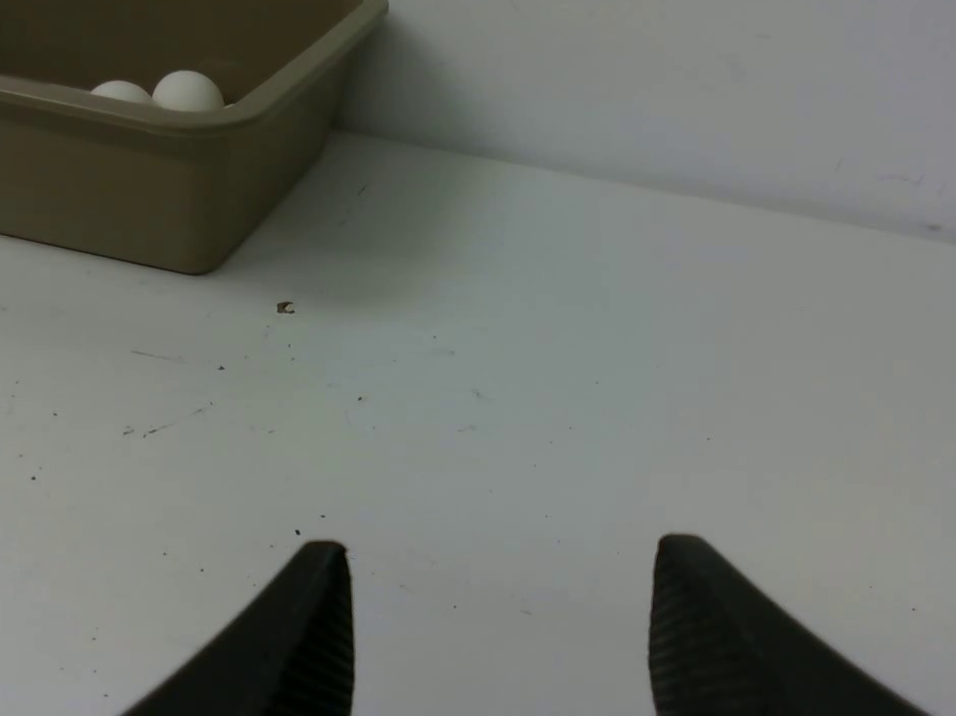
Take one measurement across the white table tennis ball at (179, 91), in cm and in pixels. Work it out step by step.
Actual span ≈ 3.5 cm
Endpoints: (154, 91), (219, 91)
Span in the image = 219 - 154 = 65 px
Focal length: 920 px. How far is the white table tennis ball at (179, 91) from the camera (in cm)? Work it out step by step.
Depth = focal length * actual span / span in the image = 920 * 3.5 / 65 = 49.5 cm
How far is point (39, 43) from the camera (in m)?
0.573
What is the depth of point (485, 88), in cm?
57.2
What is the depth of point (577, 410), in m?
0.389
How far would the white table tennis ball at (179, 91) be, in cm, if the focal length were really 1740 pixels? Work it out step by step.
Depth = focal length * actual span / span in the image = 1740 * 3.5 / 65 = 93.7 cm
